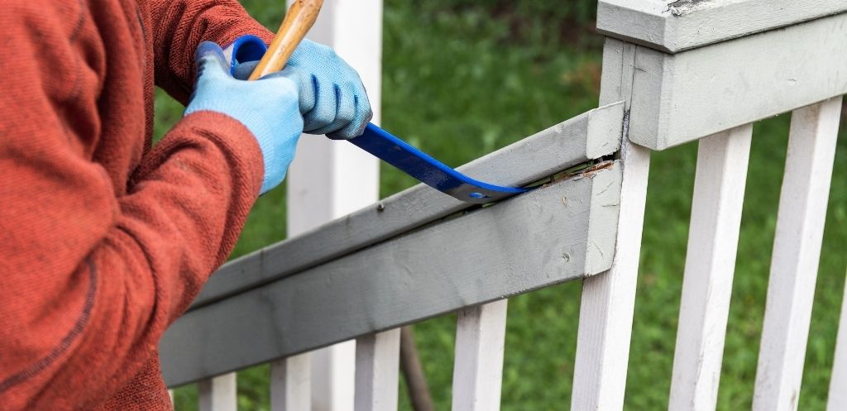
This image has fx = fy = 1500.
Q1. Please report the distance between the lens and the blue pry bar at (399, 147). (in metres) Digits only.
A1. 1.57

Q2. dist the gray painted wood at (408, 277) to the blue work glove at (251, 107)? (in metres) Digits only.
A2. 0.33

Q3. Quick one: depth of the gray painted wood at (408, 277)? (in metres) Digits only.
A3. 1.70

